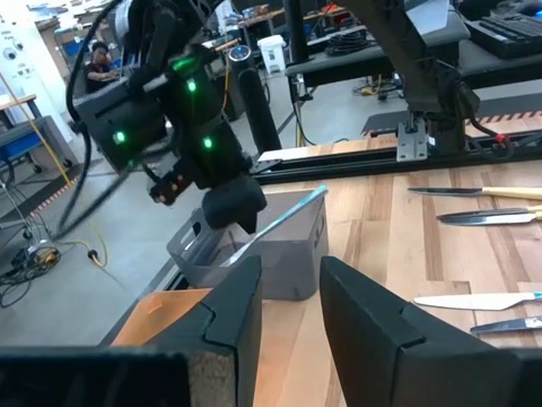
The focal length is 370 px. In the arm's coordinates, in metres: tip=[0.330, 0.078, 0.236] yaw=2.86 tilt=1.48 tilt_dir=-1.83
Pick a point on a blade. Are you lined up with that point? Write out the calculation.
Blade: at (472, 301)
Spot straight below the gripper: below the picture
Error right in the picture ≈ 0.156 m
Error up in the picture ≈ 0.208 m
Picture right, in the arm's axes = (cos(yaw), sin(yaw)) = (cos(2.86), sin(2.86)) = (-0.961, 0.278)
Picture up, in the arm's axes = (-sin(yaw), cos(yaw)) = (-0.278, -0.961)
Move = error right × picture right + error up × picture up = 0.156 × (-0.961, 0.278) + 0.208 × (-0.278, -0.961) = (-0.208, -0.157) m
Target = tip + move = (0.330, 0.078) + (-0.208, -0.157) = (0.122, -0.079) m
Distance to move = √((-0.208)² + (-0.157)²) = 0.261 m
Lined up (within 0.02 m)? 0.261 ≥ 0.02, so no
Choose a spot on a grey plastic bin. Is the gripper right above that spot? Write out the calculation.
Grey plastic bin: at (291, 249)
Spot straight below the gripper: below the picture
Error right in the picture ≈ -0.015 m
Error up in the picture ≈ 0.267 m
Picture right, in the arm's axes = (cos(yaw), sin(yaw)) = (cos(2.86), sin(2.86)) = (-0.961, 0.278)
Picture up, in the arm's axes = (-sin(yaw), cos(yaw)) = (-0.278, -0.961)
Move = error right × picture right + error up × picture up = -0.015 × (-0.961, 0.278) + 0.267 × (-0.278, -0.961) = (-0.060, -0.261) m
Target = tip + move = (0.330, 0.078) + (-0.060, -0.261) = (0.270, -0.183) m
Distance to move = √((-0.060)² + (-0.261)²) = 0.268 m
Lined up (within 0.02 m)? 0.268 ≥ 0.02, so no
